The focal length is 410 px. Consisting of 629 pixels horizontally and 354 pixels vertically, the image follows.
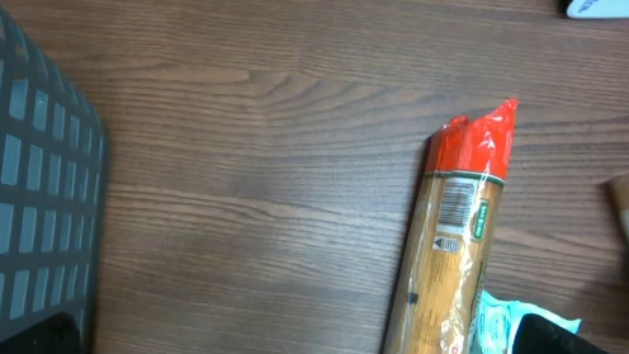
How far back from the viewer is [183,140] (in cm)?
37.6

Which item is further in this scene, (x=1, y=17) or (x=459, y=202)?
(x=459, y=202)

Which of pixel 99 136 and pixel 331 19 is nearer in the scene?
pixel 99 136

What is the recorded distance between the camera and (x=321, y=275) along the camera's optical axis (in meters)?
0.362

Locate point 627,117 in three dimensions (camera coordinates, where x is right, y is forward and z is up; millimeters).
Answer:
(292, 403, 55)

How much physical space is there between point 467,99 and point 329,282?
213 mm

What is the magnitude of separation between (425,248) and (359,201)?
0.237 ft

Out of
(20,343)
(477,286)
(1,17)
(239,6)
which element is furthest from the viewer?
(239,6)

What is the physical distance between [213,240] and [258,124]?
0.113 meters

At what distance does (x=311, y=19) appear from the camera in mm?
403

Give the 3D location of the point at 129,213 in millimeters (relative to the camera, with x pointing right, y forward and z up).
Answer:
(-167, 362, -33)

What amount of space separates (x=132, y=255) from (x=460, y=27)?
0.375 m

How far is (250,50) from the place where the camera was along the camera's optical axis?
395 mm

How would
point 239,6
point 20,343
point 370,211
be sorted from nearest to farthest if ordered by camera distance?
point 20,343, point 370,211, point 239,6

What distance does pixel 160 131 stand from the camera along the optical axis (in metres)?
0.376

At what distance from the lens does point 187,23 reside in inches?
15.58

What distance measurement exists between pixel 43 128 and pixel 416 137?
0.297m

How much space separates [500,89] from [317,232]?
219 mm

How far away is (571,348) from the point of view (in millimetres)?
77

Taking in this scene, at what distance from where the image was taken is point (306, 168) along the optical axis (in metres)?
0.378

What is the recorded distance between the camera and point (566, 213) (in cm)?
38.4

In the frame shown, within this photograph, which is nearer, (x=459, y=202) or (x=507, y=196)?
(x=459, y=202)

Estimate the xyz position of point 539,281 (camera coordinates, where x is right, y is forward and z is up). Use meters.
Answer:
(0.199, 0.372, -0.092)
